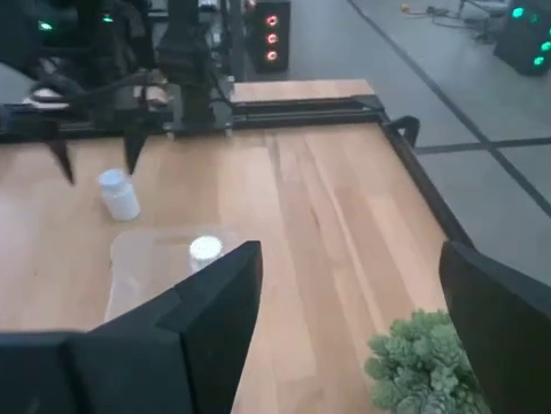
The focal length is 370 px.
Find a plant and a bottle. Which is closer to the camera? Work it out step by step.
Plant: at (419, 368), depth ≈ 31.6 cm
Bottle: at (117, 190), depth ≈ 51.0 cm
Comparison: 31.6 < 51.0
Closer to the camera: plant
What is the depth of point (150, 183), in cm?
60.7
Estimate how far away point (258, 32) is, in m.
2.603
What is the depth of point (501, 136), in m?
2.335
